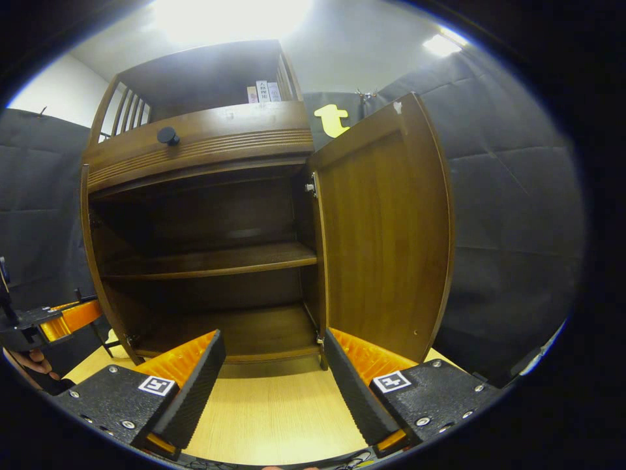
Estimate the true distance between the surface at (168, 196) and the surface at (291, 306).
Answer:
0.631 metres
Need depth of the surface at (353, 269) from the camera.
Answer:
0.284 metres
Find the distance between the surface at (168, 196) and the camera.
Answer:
0.583 metres
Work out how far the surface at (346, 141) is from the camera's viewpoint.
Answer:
0.222 metres
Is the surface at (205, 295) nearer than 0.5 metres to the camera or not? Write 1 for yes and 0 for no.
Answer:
0
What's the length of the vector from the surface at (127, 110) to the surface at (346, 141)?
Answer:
0.757 metres
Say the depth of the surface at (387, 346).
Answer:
0.201 metres
